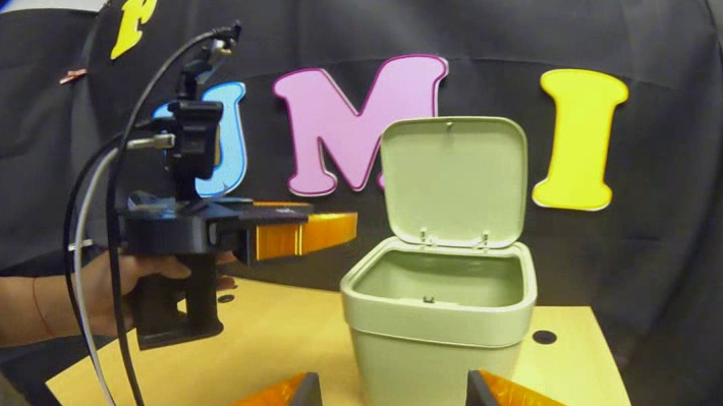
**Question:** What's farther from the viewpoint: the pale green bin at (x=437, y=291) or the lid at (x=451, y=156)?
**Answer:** the pale green bin

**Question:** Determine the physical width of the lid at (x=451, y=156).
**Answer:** ~18.1 centimeters

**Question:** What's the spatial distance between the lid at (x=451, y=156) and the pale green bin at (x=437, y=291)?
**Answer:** ~22.8 centimeters

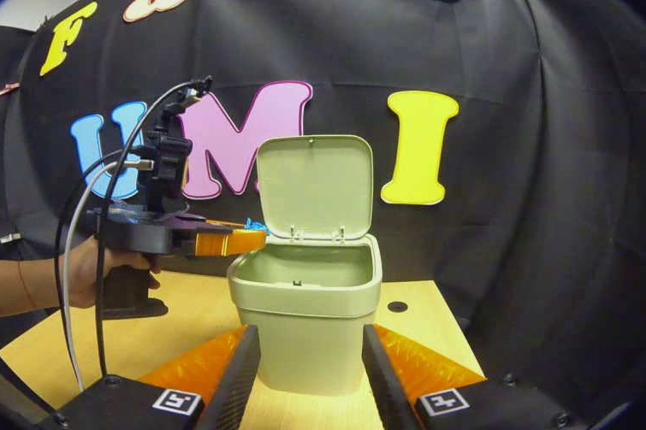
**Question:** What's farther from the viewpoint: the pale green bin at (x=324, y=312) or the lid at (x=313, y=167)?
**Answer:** the lid

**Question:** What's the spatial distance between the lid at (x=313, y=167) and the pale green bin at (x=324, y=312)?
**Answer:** ~24.7 centimeters

